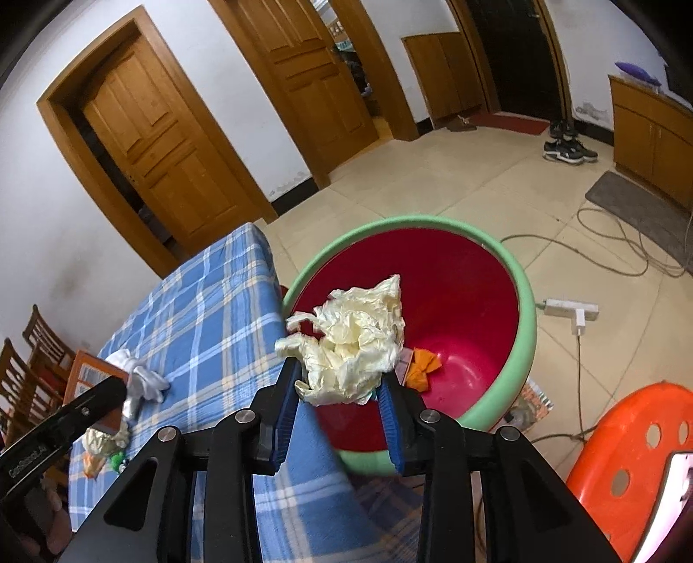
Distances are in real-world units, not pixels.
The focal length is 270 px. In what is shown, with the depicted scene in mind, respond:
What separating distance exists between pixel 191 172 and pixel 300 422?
6.754ft

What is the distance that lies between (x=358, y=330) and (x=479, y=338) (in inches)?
11.71

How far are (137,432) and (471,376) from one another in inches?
17.75

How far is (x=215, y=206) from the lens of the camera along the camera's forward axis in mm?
1828

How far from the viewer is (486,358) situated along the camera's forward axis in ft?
1.118

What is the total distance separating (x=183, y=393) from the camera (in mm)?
217

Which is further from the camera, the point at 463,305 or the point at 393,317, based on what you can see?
the point at 463,305

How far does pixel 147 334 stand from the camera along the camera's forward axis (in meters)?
0.333

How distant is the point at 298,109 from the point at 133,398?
2.077 metres

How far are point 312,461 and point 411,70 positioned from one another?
7.880 feet

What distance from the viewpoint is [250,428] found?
0.227ft

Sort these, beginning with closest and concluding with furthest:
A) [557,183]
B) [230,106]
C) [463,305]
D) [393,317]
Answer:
[393,317] → [463,305] → [557,183] → [230,106]

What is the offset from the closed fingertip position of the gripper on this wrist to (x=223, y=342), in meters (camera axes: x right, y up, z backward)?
(-0.116, -0.009, -0.113)

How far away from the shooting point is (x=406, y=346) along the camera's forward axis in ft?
1.322

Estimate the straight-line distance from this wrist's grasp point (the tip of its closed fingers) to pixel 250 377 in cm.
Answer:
10.2

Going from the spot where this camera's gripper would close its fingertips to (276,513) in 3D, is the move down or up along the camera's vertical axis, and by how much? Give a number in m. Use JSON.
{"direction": "down", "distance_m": 0.092}

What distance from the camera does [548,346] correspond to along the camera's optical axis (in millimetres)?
558

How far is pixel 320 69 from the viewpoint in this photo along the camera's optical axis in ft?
5.144

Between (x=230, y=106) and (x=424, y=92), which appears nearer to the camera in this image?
(x=230, y=106)

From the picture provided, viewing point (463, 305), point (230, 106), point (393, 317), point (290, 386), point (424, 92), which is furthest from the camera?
point (424, 92)

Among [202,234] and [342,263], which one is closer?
[342,263]

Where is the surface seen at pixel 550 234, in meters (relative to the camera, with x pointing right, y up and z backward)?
(0.802, 0.235, -0.770)

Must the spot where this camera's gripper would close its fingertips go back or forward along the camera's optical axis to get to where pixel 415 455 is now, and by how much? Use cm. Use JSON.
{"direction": "back", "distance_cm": 6.5}

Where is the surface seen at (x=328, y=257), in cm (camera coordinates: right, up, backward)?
(-1.3, 4.4, -30.1)

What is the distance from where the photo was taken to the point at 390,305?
120 millimetres

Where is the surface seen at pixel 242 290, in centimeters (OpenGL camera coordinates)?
(-10.9, 0.6, -28.2)

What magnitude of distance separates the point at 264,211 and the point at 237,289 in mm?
1660
